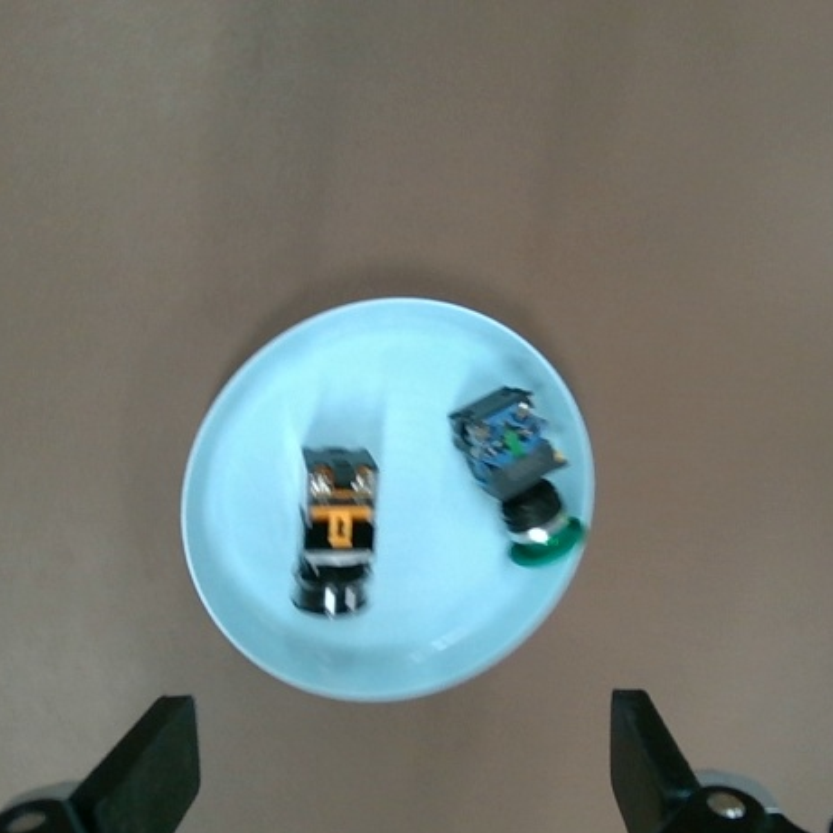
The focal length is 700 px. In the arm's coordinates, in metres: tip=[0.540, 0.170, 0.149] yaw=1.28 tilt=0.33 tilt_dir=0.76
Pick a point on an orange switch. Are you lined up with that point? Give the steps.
Orange switch: pixel (338, 528)
Where the gripper would land: (336, 521)
Offset right in the picture: about 0.001 m
Offset up in the picture: about -0.003 m
Picture right, in the arm's axes = (cos(yaw), sin(yaw)) = (cos(1.28), sin(1.28)) = (0.287, 0.958)
Picture up, in the arm's axes = (-sin(yaw), cos(yaw)) = (-0.958, 0.287)
Move = offset right * picture right + offset up * picture up = 0.001 * (0.287, 0.958) + (-0.003) * (-0.958, 0.287) = (0.003, 0.000) m
New position = tip + move = (0.540, 0.170) + (0.003, 0.000) = (0.543, 0.170) m
Length of the move = sqrt(0.003^2 + 0.000^2) = 0.003 m
Lined up (within 0.02 m)? 0.003 < 0.02, so yes
